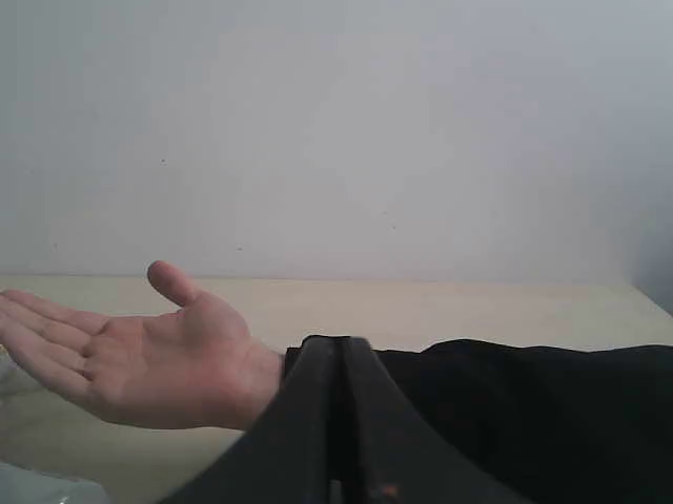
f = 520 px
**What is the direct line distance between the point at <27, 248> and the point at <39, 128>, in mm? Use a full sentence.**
Taking depth into account, the point at <27, 248> and the point at <39, 128> are 171 millimetres apart.

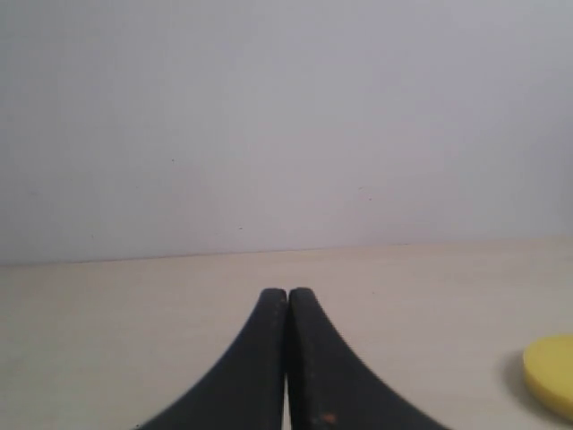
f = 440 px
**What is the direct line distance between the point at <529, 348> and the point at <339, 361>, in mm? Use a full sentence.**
Taking depth into account, the point at <529, 348> and the point at <339, 361> are 428 millimetres apart.

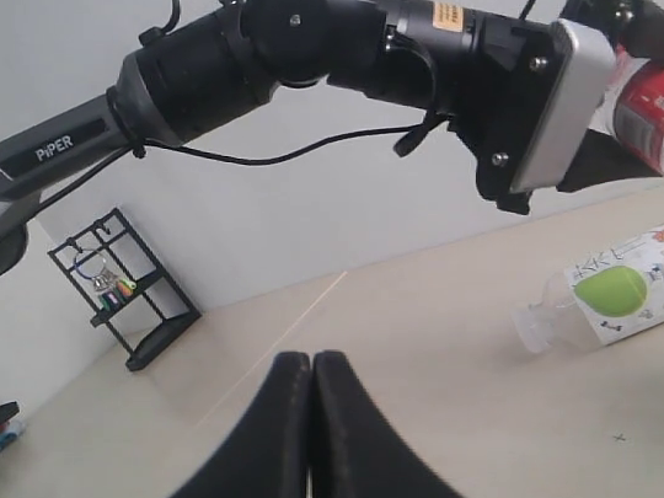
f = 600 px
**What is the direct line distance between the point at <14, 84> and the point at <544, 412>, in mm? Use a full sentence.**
Taking depth into account, the point at <14, 84> and the point at <544, 412> are 1439 millimetres apart.

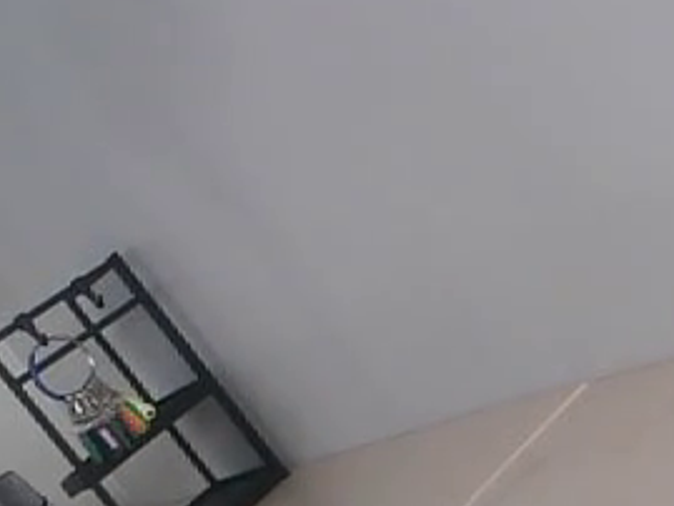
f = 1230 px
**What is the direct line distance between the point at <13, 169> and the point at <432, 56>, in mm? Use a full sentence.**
Taking depth into account, the point at <13, 169> and the point at <432, 56> are 814 millimetres apart.

